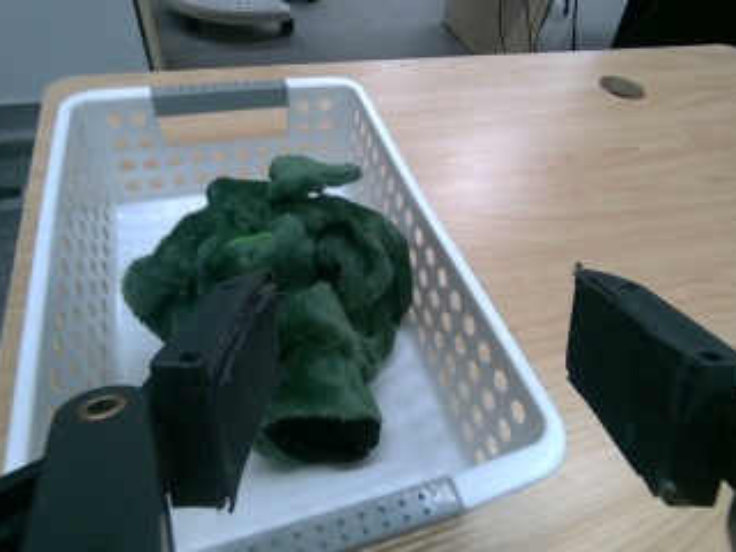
> Determine whether the surface at (26,49) is positioned at a distance of less than 0.7 m from the camera.
A) No B) Yes
A) No
> What's the extra depth of the surface at (624,261) beyond the surface at (28,274)?
A) 0.03 m B) 0.02 m C) 0.06 m
C) 0.06 m
> Please tell me whether the surface at (534,219) or the surface at (555,127) is farther from the camera.
A) the surface at (534,219) B) the surface at (555,127)
B) the surface at (555,127)
> In this picture, how far from the camera is the surface at (424,192)?
A) 0.37 m B) 0.81 m
A) 0.37 m
